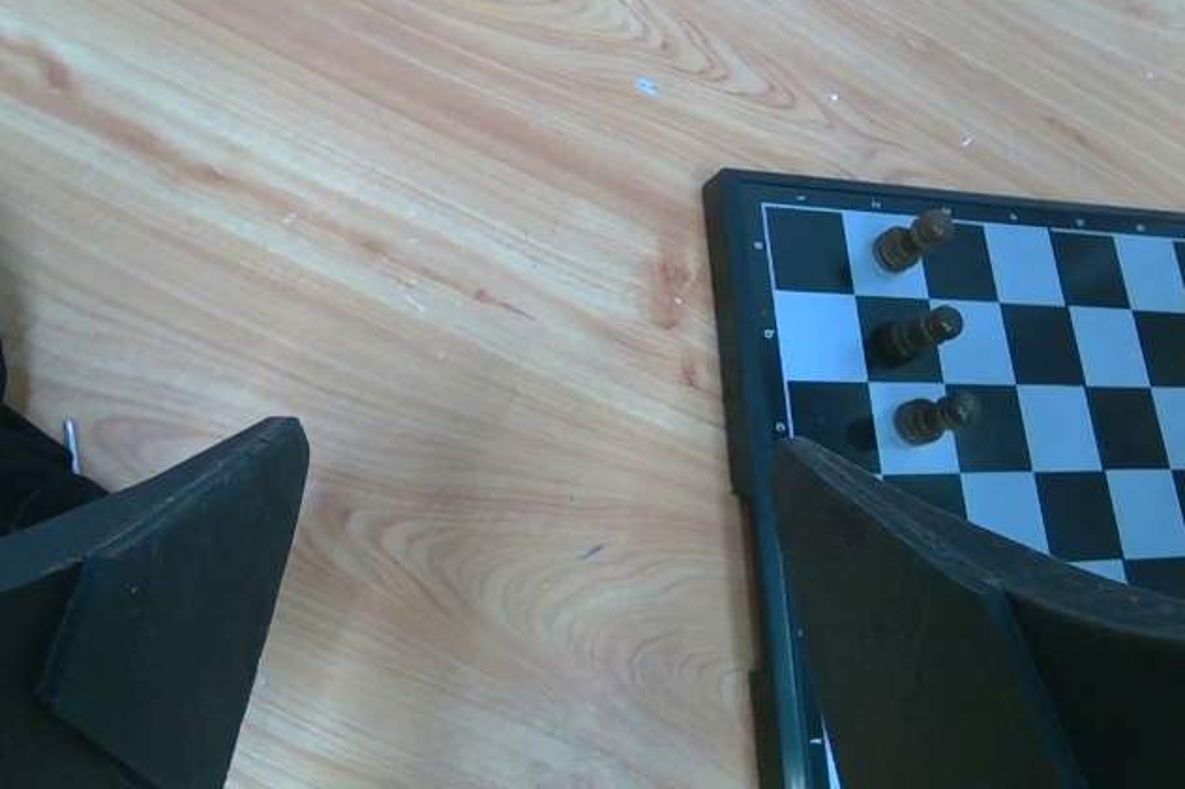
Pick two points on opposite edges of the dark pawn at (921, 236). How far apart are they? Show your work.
Physical size ≈ 2.8 cm
Opposite edges: (876, 259), (952, 222)
Size in the image = √((952 − 876)² + (259 − 222)²) = 85 px
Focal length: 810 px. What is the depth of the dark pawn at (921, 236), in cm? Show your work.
Distance from the camera = focal length × physical size ÷ size in the image = 810 × 2.8 ÷ 85 = 26.7 cm
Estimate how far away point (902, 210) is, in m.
0.301
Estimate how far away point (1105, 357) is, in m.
0.306
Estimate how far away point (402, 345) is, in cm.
25.6
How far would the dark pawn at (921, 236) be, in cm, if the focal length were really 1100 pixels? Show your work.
Distance from the camera = focal length × physical size ÷ size in the image = 1100 × 2.8 ÷ 85 = 36.2 cm
